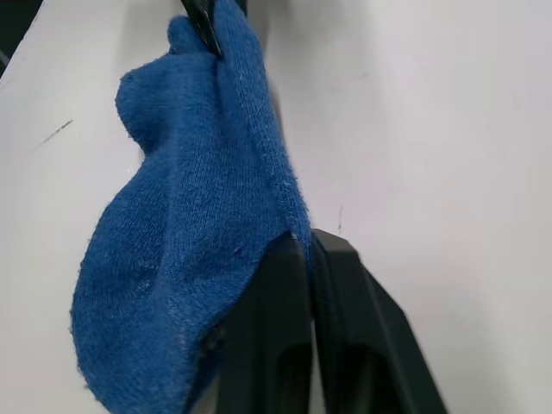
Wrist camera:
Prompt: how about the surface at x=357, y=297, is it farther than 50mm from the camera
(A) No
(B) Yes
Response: B

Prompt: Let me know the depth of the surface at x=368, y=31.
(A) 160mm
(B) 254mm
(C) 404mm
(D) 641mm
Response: A

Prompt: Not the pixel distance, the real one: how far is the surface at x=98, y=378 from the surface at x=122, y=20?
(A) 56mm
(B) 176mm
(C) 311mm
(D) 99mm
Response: B

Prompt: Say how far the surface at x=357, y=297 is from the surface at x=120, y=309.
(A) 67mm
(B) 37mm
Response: A

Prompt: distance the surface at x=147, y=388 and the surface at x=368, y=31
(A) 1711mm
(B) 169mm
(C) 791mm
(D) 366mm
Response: B

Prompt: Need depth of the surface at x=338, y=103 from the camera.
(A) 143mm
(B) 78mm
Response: A

